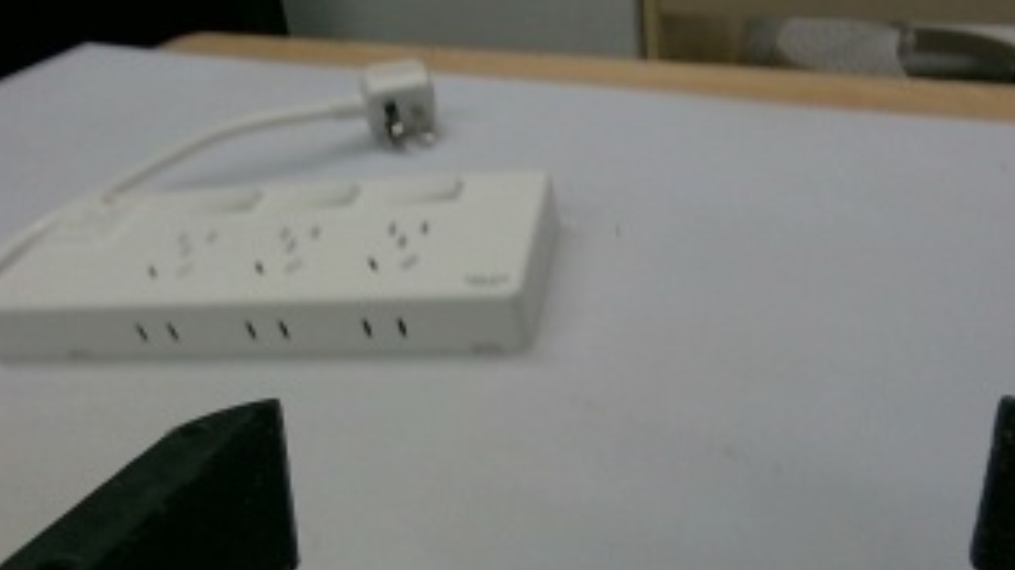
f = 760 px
Cutting away the image from the bottom up, is the power strip gone before the plug? -> Yes
With a dark bar growing down from the image's top, would the plug stay uncovered longer than the power strip? -> No
